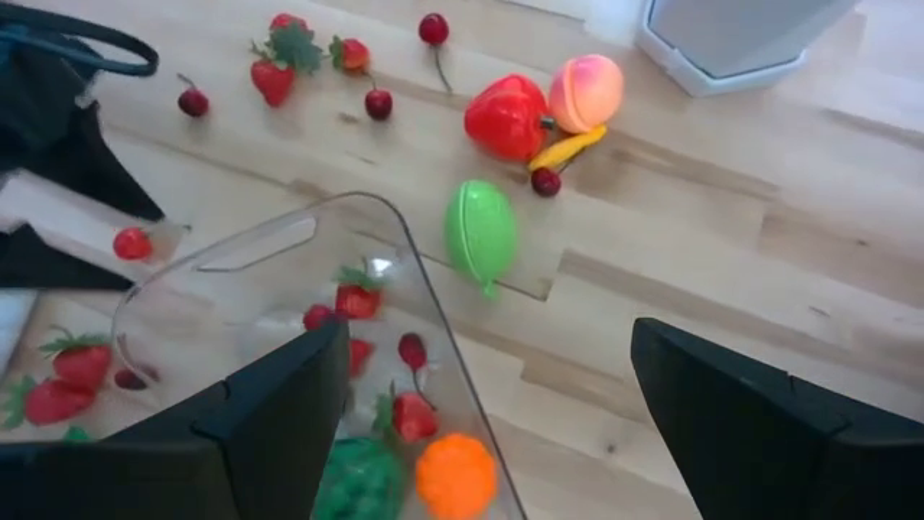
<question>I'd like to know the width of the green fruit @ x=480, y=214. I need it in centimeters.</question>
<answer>About 4.7cm</answer>
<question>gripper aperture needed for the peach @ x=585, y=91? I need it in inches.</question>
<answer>About 2.1in</answer>
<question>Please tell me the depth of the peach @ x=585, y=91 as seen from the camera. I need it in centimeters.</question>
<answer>About 33.3cm</answer>
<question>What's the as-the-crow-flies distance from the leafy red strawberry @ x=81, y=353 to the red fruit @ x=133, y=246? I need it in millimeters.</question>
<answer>About 85mm</answer>
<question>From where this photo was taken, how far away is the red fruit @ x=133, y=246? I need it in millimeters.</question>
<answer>About 356mm</answer>
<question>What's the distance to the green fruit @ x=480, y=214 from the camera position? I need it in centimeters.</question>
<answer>About 31.5cm</answer>
